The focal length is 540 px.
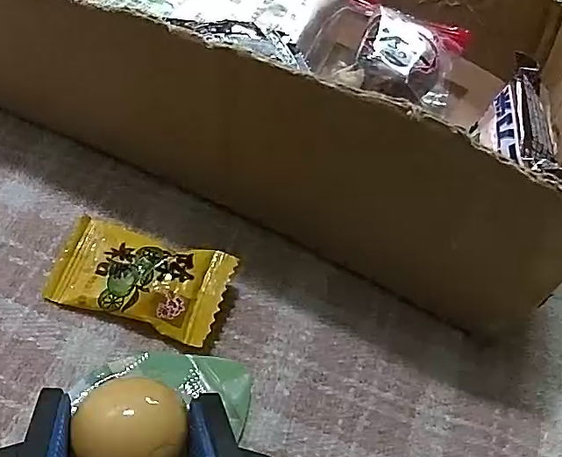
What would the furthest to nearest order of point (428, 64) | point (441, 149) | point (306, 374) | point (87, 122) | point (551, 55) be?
point (551, 55) → point (428, 64) → point (87, 122) → point (306, 374) → point (441, 149)

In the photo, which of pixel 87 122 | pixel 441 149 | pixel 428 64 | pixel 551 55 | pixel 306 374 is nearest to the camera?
pixel 441 149

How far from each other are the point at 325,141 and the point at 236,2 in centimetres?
8.6

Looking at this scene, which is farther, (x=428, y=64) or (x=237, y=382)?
(x=428, y=64)

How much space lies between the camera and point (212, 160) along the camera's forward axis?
0.154m

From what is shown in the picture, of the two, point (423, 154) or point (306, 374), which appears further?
point (306, 374)

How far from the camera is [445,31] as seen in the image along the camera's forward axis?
22.1 centimetres

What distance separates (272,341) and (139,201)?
0.062 meters

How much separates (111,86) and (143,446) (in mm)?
99

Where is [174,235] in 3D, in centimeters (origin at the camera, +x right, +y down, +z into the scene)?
(-3.2, 0.2, 16.3)

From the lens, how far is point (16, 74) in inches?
6.26

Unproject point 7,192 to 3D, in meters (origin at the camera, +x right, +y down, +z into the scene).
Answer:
(-0.088, -0.013, 0.159)

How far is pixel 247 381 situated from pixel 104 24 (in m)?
0.100

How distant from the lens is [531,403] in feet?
0.506

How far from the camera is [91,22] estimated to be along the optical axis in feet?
0.423

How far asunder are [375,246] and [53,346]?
0.093 metres

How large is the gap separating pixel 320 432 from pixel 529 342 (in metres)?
0.084

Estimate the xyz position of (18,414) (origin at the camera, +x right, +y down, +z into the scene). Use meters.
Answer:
(-0.063, 0.046, 0.117)

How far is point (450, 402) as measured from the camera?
148 millimetres

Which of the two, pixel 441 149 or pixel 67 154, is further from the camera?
pixel 67 154

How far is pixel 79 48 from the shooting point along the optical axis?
0.455 feet

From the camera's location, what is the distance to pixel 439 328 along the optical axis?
164 millimetres

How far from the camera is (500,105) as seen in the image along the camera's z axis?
0.189 meters
